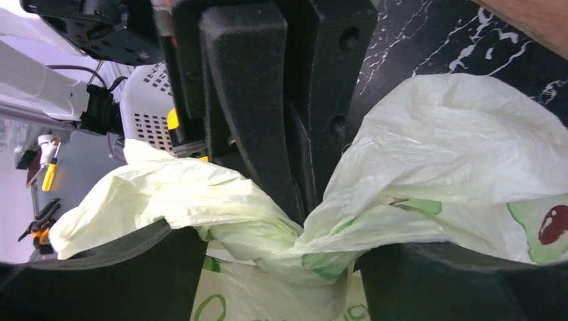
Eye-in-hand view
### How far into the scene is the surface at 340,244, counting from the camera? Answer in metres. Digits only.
0.095

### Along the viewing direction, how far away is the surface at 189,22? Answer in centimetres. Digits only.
8.0

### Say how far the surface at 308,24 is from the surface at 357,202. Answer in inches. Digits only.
2.3

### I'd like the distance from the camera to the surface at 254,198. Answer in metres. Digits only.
0.106

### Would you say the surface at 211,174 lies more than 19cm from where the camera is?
No

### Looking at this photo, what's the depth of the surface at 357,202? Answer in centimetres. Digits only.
9.8

